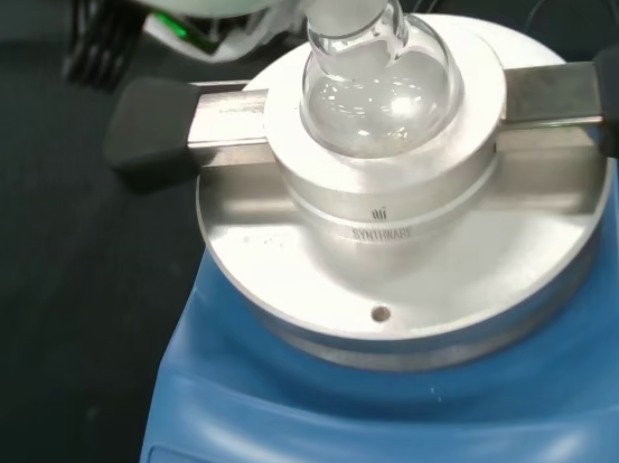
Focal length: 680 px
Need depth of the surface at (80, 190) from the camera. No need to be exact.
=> 15 inches
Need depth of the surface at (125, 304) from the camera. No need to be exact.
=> 13 inches
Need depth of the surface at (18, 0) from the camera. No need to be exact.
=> 20 inches
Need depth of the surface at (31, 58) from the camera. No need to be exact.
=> 18 inches
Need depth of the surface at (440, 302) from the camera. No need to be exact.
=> 9 inches
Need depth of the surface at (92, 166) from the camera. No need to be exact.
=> 15 inches
